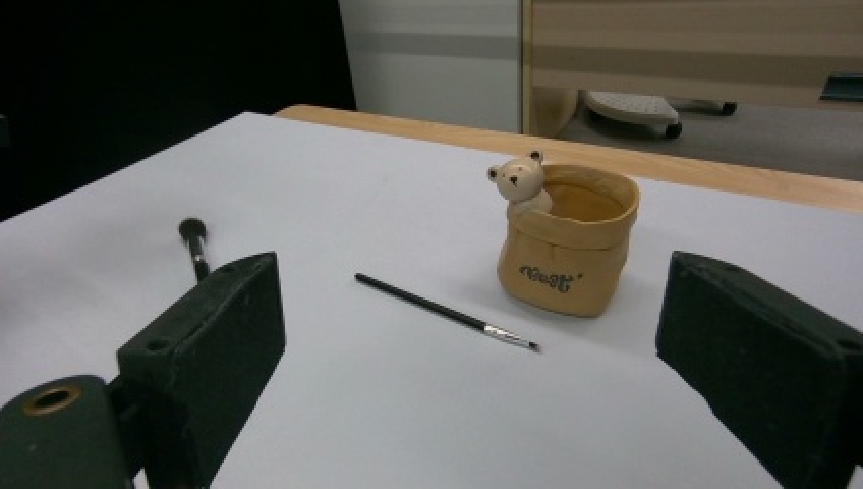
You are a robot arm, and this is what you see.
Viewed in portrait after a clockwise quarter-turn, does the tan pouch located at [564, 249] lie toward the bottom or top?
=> bottom
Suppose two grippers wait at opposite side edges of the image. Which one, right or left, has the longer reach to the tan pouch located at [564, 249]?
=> left
